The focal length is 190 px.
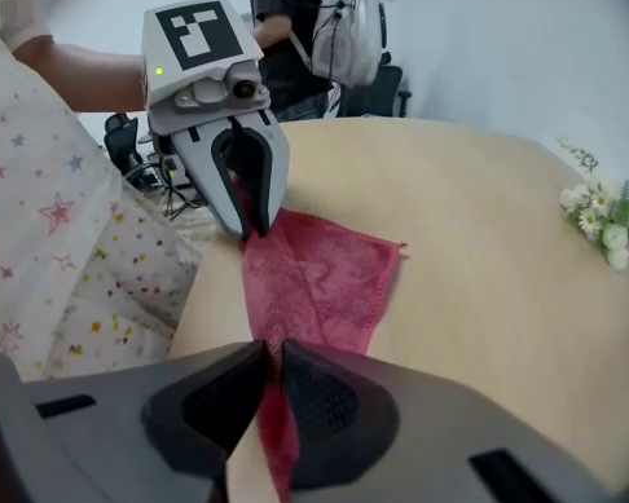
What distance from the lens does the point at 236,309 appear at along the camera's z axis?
13.5 cm

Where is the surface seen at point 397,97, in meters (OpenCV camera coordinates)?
(0.687, -1.157, 1.250)

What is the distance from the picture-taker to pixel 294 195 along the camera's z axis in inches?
8.91

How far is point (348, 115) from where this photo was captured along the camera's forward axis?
1.392 metres

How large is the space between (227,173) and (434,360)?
0.646 ft

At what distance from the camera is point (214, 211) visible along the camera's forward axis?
134 mm

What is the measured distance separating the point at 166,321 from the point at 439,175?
399 mm

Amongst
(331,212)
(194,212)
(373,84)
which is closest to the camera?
(331,212)

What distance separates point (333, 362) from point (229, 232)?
0.116 m

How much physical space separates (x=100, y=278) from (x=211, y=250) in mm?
101

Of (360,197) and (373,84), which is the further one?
(373,84)

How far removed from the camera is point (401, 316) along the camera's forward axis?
0.134 metres

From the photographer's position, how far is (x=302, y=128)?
0.397m

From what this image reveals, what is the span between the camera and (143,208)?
0.468 feet

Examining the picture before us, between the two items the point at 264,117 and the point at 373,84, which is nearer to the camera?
the point at 264,117

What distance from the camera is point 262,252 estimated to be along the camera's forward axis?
153 millimetres

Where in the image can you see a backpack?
(351, 35)

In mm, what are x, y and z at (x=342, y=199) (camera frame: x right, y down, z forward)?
(32, -58, 220)
